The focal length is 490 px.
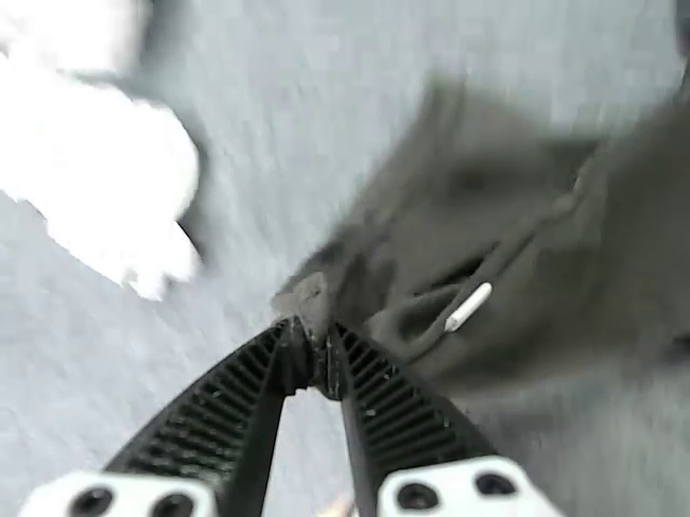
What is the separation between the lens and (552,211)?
0.20m

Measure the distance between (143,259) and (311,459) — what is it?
14.8 centimetres

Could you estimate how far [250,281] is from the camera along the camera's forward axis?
0.29 meters

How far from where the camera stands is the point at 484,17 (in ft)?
0.88

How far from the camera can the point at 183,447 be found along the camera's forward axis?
8.5 cm

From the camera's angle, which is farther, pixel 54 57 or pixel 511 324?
pixel 54 57

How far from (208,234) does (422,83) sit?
0.493 feet

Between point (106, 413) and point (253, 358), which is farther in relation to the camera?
point (106, 413)

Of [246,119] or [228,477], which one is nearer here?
[228,477]

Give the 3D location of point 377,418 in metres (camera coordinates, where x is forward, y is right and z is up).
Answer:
(0.092, 0.009, -0.031)

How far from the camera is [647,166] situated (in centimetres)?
19.1

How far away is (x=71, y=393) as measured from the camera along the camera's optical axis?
0.30m

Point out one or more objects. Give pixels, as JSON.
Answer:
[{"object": "olive shirt", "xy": [507, 269]}]

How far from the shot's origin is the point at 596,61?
257 millimetres

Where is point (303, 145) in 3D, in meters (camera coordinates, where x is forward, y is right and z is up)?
(0.284, -0.017, 0.062)

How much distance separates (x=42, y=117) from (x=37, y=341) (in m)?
0.14

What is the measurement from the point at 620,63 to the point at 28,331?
0.37 metres

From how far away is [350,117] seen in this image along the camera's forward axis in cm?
28.0
